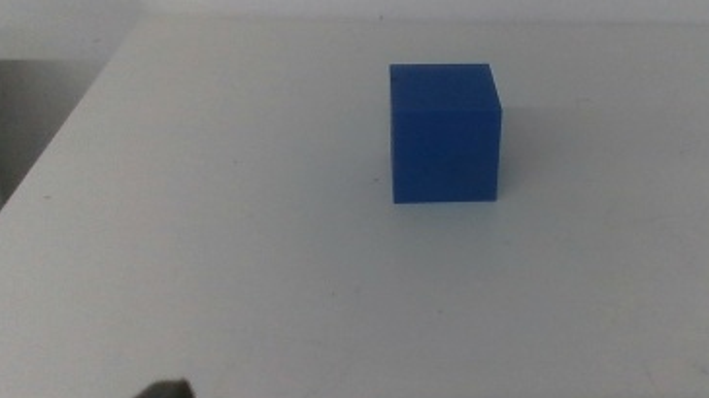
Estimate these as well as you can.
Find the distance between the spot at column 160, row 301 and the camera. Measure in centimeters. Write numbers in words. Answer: Thirty-eight centimetres
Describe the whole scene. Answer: A single blue cube sits on a mostly empty white or light grey surface. A small dark shape pokes in at the bottom edge towards the left, and there is a darker grey area beyond the surface at the left edge.
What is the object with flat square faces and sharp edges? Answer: A blue cube
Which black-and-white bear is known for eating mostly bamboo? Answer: The giant panda
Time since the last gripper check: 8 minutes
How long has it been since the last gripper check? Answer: It has been 8 minutes since the last gripper check.
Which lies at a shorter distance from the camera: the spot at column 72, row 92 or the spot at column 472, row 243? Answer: The spot at column 472, row 243
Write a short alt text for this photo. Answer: A solid-coloured cube rests on a plain, pale surface.
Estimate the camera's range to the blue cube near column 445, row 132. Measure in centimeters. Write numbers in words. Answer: Forty-one centimetres
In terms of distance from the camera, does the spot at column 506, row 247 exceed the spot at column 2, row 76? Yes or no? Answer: No
